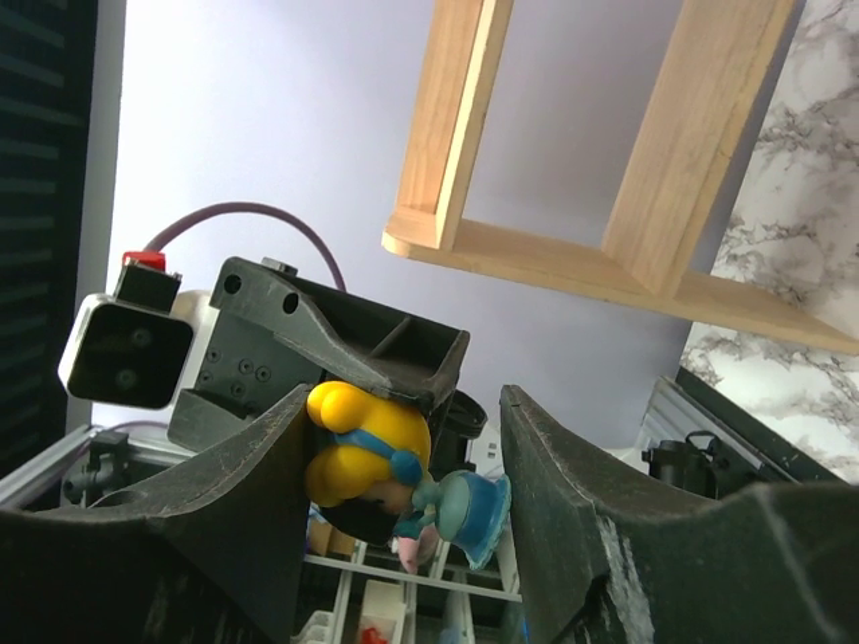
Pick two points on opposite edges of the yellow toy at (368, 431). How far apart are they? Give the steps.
True size ≈ 2.4 cm
Edge pixels: (361, 498), (372, 396)
Size in the image = √((372 - 361)² + (498 - 396)²) = 103 px
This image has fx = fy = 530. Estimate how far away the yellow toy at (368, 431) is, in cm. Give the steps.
Distance from the camera = focal length · true size / size in the image = 530 · 2.4 / 103 = 12.3 cm
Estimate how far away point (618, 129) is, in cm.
77.0
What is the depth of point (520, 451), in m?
0.12
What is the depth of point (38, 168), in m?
2.20
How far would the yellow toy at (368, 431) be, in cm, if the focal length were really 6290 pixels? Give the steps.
Distance from the camera = focal length · true size / size in the image = 6290 · 2.4 / 103 = 146.6 cm
